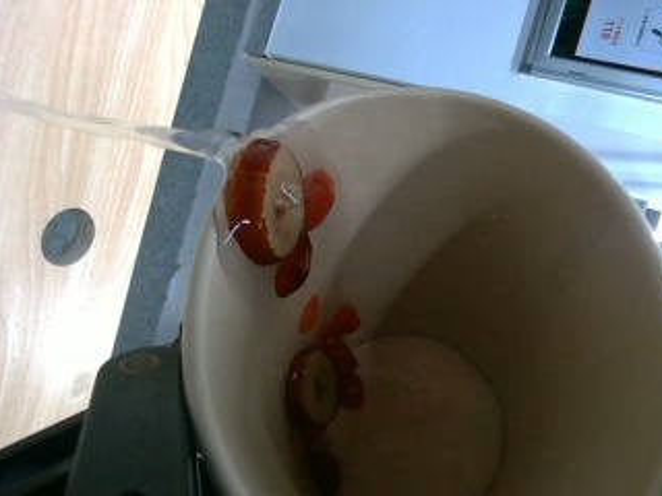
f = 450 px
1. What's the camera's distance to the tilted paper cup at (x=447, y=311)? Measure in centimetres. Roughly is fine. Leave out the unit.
14
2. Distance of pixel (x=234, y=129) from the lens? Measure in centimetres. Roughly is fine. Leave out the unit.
166
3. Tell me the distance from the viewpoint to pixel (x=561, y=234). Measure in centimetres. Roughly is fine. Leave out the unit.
9
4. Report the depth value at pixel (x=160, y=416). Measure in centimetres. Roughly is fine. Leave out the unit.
6
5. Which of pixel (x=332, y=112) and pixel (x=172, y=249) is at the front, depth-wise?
pixel (x=332, y=112)
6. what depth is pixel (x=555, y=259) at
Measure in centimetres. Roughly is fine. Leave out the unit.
9
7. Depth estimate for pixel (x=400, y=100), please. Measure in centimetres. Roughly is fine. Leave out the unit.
9
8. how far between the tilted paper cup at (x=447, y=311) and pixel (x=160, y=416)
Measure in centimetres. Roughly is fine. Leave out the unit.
10
